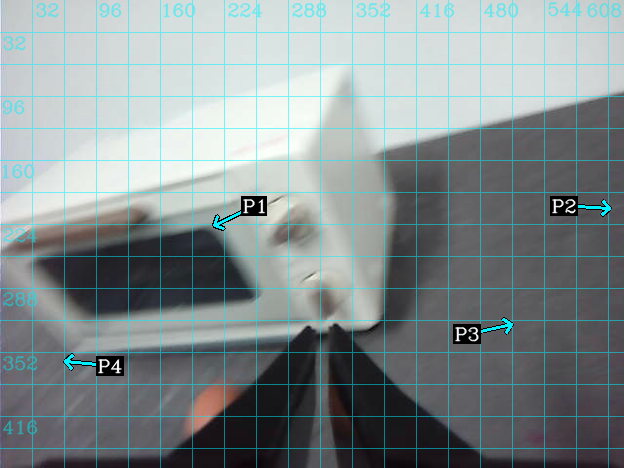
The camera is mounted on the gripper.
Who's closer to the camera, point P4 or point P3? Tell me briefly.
Point P3.

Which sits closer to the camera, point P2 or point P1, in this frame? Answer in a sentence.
Point P1 is closer.

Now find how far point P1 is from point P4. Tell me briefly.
Just about 33.5 centimetres.

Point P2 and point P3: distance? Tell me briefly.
~17.9 centimetres

